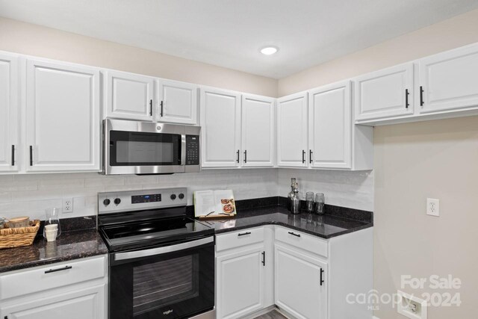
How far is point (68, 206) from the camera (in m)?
2.191
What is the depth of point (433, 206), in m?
2.080
